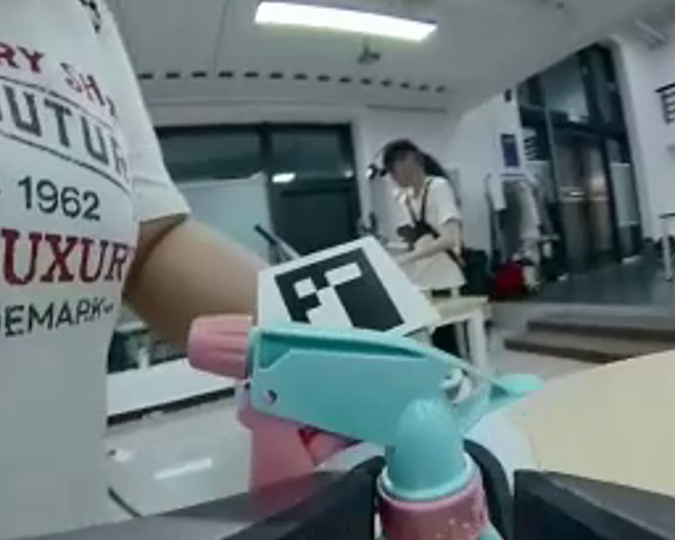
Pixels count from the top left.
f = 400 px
How much distance lies between the spot at pixel (354,130) and the spot at pixel (468,82), point to point?
[A] 2.16 m [B] 1.35 m
=> [B] 1.35 m
Report the depth value at the spot at pixel (354,130).
[A] 8.26 m [B] 16.24 m [C] 2.14 m [D] 4.20 m
=> [D] 4.20 m
Ranking the spot at pixel (468,82) and the spot at pixel (560,367) by distance from the camera, which comes out farther?
[A] the spot at pixel (468,82) [B] the spot at pixel (560,367)
=> [A] the spot at pixel (468,82)
I need the depth offset of the spot at pixel (193,151) relative to the spot at pixel (112,414), please.
[A] 0.67 m [B] 0.32 m
=> [A] 0.67 m
Which lies at a shorter distance from the camera: the spot at pixel (246,201) or the spot at pixel (562,327)?
[A] the spot at pixel (246,201) [B] the spot at pixel (562,327)
=> [B] the spot at pixel (562,327)
how far is the spot at pixel (112,414) from the spot at pixel (246,201) in real life
[A] 2.32 m [B] 1.15 m
=> [A] 2.32 m
